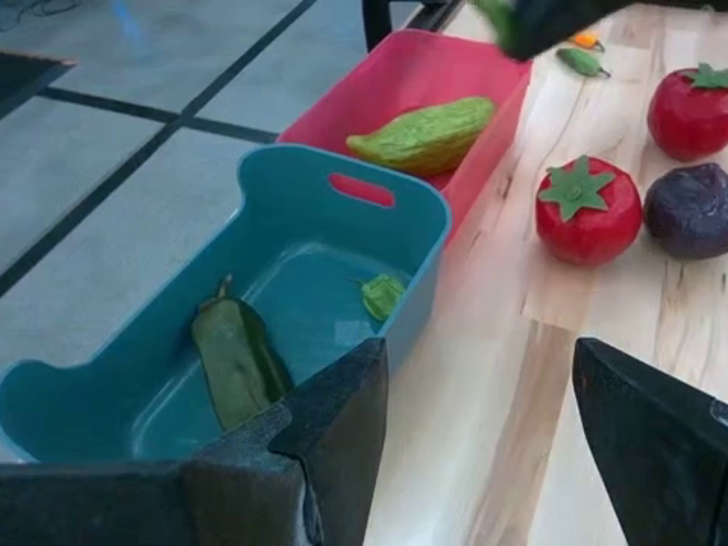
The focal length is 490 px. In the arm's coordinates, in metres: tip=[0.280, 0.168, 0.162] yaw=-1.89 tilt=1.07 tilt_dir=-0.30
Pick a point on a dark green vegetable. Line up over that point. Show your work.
Dark green vegetable: at (237, 357)
Spot straight below the gripper: (473, 544)
Gap right in the image ≈ -0.122 m
Gap up in the image ≈ 0.084 m
Image right, in the arm's axes = (cos(yaw), sin(yaw)) = (cos(-1.89), sin(-1.89)) = (-0.314, -0.949)
Image up, in the arm's axes = (-sin(yaw), cos(yaw)) = (0.949, -0.314)
Move = gap right * image right + gap up * image up = -0.122 * (-0.314, -0.949) + 0.084 * (0.949, -0.314) = (0.118, 0.089) m
Target = tip + move = (0.280, 0.168) + (0.118, 0.089) = (0.398, 0.257) m
Length of the move = sqrt(0.118^2 + 0.089^2) = 0.148 m
Lined up before the move (within 0.02 m)? 0.148 >= 0.02, so no
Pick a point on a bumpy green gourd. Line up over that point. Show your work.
Bumpy green gourd: at (422, 135)
Spot straight below the gripper: (473, 544)
Gap right in the image ≈ -0.025 m
Gap up in the image ≈ 0.260 m
Image right, in the arm's axes = (cos(yaw), sin(yaw)) = (cos(-1.89), sin(-1.89)) = (-0.314, -0.949)
Image up, in the arm's axes = (-sin(yaw), cos(yaw)) = (0.949, -0.314)
Move = gap right * image right + gap up * image up = -0.025 * (-0.314, -0.949) + 0.260 * (0.949, -0.314) = (0.255, -0.058) m
Target = tip + move = (0.280, 0.168) + (0.255, -0.058) = (0.535, 0.110) m
Length of the move = sqrt(0.255^2 + (-0.058)^2) = 0.262 m
Lined up before the move (within 0.02 m)? 0.262 >= 0.02, so no
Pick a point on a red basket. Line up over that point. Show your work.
Red basket: at (429, 93)
Spot straight below the gripper: (473, 544)
Gap right in the image ≈ -0.020 m
Gap up in the image ≈ 0.361 m
Image right, in the arm's axes = (cos(yaw), sin(yaw)) = (cos(-1.89), sin(-1.89)) = (-0.314, -0.949)
Image up, in the arm's axes = (-sin(yaw), cos(yaw)) = (0.949, -0.314)
Move = gap right * image right + gap up * image up = -0.020 * (-0.314, -0.949) + 0.361 * (0.949, -0.314) = (0.349, -0.094) m
Target = tip + move = (0.280, 0.168) + (0.349, -0.094) = (0.629, 0.074) m
Length of the move = sqrt(0.349^2 + (-0.094)^2) = 0.361 m
Lined up before the move (within 0.02 m)? 0.361 >= 0.02, so no
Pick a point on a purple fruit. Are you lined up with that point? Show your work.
Purple fruit: at (698, 211)
Spot straight below the gripper: (473, 544)
Gap right in the image ≈ 0.146 m
Gap up in the image ≈ 0.169 m
Image right, in the arm's axes = (cos(yaw), sin(yaw)) = (cos(-1.89), sin(-1.89)) = (-0.314, -0.949)
Image up, in the arm's axes = (-sin(yaw), cos(yaw)) = (0.949, -0.314)
Move = gap right * image right + gap up * image up = 0.146 * (-0.314, -0.949) + 0.169 * (0.949, -0.314) = (0.115, -0.192) m
Target = tip + move = (0.280, 0.168) + (0.115, -0.192) = (0.395, -0.024) m
Length of the move = sqrt(0.115^2 + (-0.192)^2) = 0.224 m
Lined up (within 0.02 m)? 0.224 >= 0.02, so no
